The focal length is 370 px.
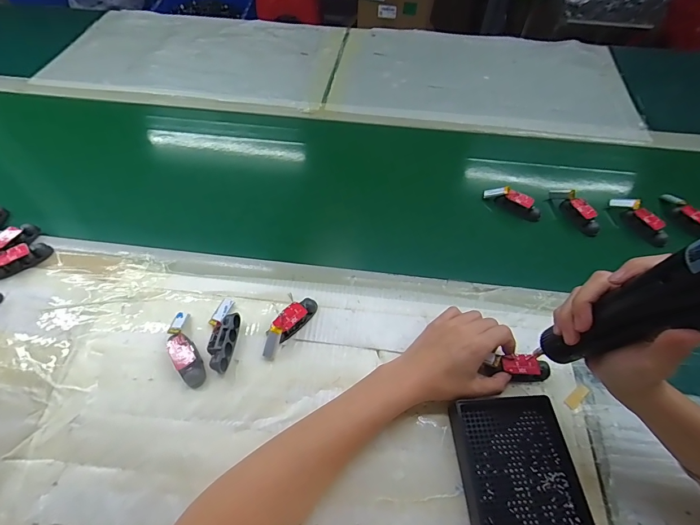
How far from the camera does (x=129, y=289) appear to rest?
0.439 meters

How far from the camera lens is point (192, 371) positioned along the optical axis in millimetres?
374

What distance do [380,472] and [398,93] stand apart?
62.5cm

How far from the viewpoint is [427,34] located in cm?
79.6

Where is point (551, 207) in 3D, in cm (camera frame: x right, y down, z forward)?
(28.9, -7.9, 52.9)

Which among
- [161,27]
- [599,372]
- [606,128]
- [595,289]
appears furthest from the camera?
[161,27]

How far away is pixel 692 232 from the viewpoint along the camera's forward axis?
1.514ft

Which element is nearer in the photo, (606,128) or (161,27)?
(606,128)

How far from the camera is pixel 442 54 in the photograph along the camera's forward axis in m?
0.786

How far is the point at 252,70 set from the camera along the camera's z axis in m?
0.727

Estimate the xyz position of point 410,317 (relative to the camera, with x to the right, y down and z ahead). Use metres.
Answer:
(0.069, 0.063, 0.421)

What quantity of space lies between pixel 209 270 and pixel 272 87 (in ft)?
1.371

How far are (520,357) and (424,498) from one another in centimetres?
16.2

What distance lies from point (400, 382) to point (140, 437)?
25.0 cm

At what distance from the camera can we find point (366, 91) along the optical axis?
697 mm

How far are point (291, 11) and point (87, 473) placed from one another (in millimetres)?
2117

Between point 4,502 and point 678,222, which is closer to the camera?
point 4,502

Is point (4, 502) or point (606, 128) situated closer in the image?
point (4, 502)

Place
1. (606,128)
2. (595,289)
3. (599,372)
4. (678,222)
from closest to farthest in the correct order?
(595,289), (599,372), (678,222), (606,128)

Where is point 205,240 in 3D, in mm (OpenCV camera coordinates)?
(-360, -55, 919)

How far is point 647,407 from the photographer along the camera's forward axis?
27.4cm

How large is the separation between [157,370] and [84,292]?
0.483ft

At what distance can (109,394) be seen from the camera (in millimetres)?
370
